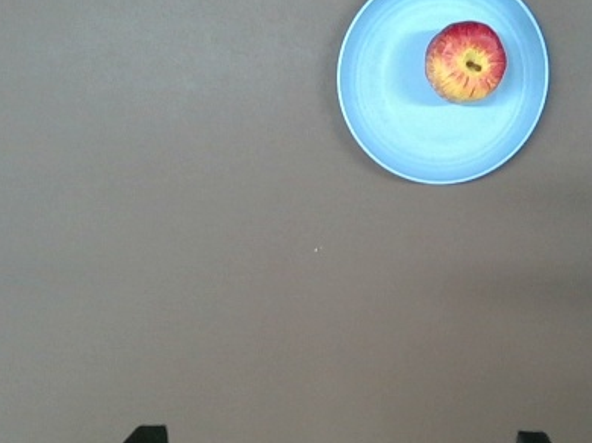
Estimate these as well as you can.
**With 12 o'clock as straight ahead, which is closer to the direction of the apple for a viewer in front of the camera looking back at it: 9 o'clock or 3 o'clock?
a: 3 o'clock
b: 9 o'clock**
b

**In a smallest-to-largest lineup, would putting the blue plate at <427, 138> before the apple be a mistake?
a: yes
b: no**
a

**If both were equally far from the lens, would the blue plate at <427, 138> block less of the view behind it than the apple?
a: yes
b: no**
b

